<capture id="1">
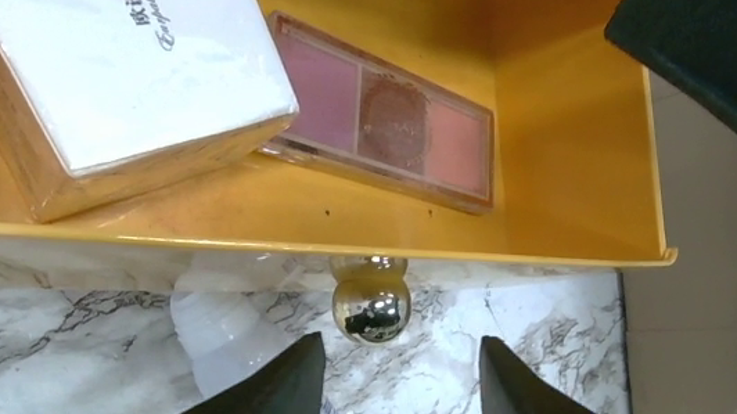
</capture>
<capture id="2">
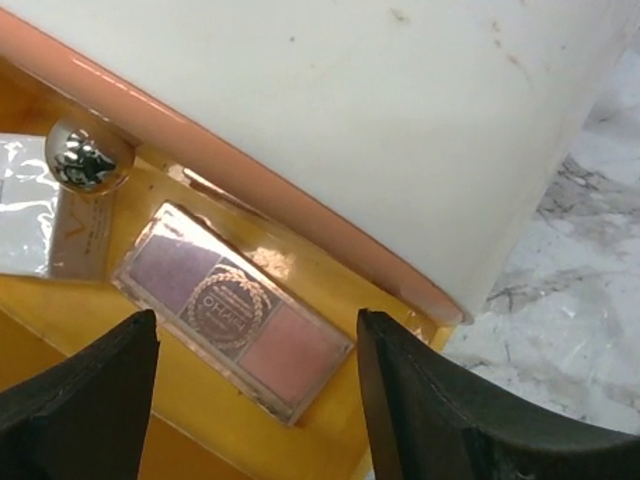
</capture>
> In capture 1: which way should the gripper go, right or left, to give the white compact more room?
Right
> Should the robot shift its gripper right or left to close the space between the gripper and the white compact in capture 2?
Left
